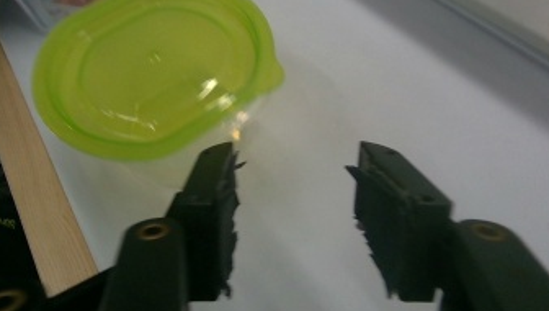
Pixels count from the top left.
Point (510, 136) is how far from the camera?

19.6 cm

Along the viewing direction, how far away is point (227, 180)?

8.8 cm

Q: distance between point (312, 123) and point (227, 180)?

12.8 cm

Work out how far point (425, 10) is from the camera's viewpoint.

24.9 cm

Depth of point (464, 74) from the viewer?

22.0 cm

